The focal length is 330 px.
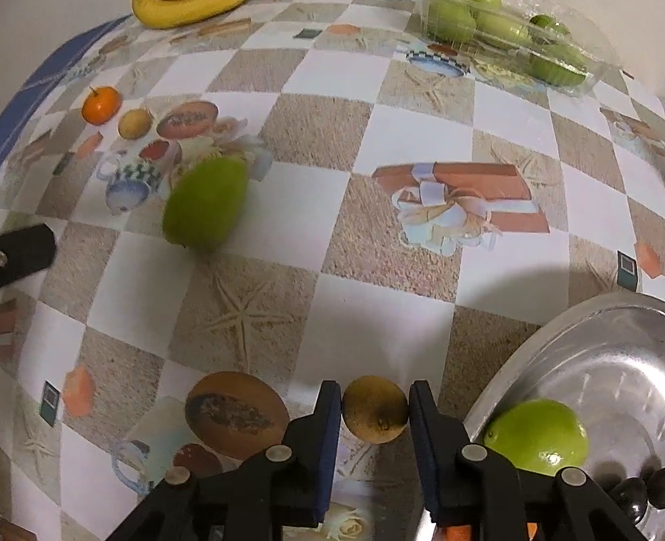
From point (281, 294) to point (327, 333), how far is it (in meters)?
0.03

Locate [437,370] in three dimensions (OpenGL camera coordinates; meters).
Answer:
(0.048, -0.045, -0.141)

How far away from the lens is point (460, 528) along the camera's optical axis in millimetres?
90

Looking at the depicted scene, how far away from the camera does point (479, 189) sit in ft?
0.57

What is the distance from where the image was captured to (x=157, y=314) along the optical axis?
159mm

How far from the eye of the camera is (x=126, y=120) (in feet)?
0.64

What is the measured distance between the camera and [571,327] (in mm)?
113

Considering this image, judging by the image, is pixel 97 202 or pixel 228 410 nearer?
pixel 228 410

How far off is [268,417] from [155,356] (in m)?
0.07

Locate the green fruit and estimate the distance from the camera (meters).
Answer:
(538, 438), 0.096 meters

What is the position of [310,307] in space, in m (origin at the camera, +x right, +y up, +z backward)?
(-0.010, -0.017, -0.156)

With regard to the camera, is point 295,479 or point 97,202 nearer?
point 295,479

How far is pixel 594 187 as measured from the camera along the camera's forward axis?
0.578ft

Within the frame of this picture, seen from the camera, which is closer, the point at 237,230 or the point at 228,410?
the point at 228,410

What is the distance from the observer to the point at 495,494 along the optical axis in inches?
2.12

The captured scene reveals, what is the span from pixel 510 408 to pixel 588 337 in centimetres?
5.9

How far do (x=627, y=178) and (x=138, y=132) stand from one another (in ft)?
1.25

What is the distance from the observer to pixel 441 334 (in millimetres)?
147
